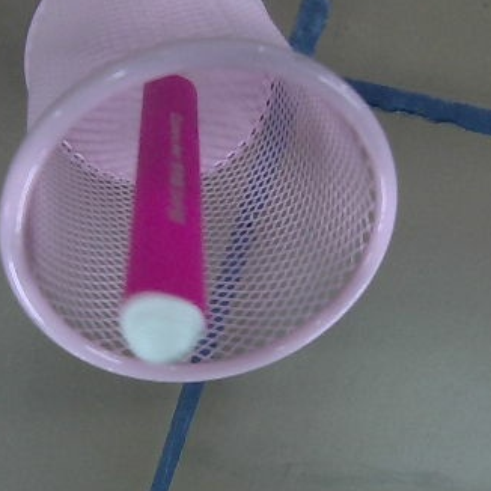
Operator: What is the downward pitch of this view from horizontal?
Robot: 53 degrees
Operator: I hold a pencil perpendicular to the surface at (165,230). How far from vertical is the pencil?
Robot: 83 degrees
